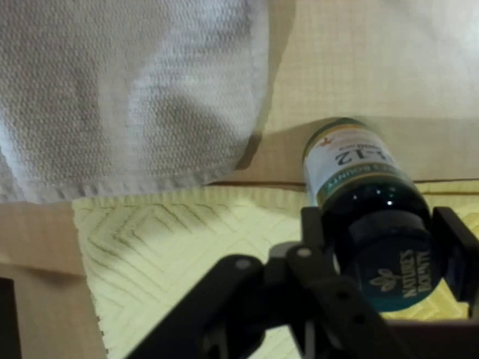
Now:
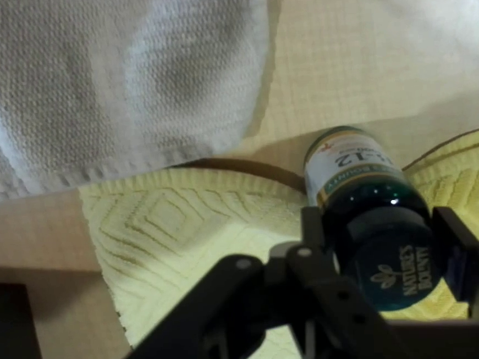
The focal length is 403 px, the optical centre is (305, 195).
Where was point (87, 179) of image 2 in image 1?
[82, 194]
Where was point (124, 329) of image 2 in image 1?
[102, 333]
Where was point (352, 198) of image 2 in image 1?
moved
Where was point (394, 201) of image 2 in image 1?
moved
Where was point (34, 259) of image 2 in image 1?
[24, 258]
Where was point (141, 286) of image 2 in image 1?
[122, 295]
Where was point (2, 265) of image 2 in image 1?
out of view
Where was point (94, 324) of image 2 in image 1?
[74, 324]
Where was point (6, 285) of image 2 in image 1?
out of view
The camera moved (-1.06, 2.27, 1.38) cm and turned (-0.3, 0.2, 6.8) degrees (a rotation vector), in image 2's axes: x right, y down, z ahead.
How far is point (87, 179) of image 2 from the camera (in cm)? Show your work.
Match in image 1: (82, 194)
Lens distortion: small
Corrected for the turn = (82, 194) rotated by (0.3, -0.2, -6.8) degrees = (82, 218)
Disparity in y = 218 - 179 = 39 px
Pixels from centre = 218 - 195 = 23 px
Depth = (focal length * move down - pixels from centre * move ahead) / disparity = (403 * 2.27 - 23 * 1.38) / 39 = (914.81 - 31.74) / 39 = 883.07 / 39 = 22.6 cm
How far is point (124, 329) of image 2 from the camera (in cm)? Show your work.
Match in image 1: (102, 333)
Lens distortion: small
Corrected for the turn = (102, 333) rotated by (0.3, -0.2, -6.8) degrees = (118, 354)
Disparity in y = 354 - 329 = 25 px
Pixels from centre = 354 - 195 = 159 px
Depth = (focal length * move down - pixels from centre * move ahead) / disparity = (403 * 2.27 - 159 * 1.38) / 25 = (914.81 - 219.42) / 25 = 695.39 / 25 = 27.8 cm
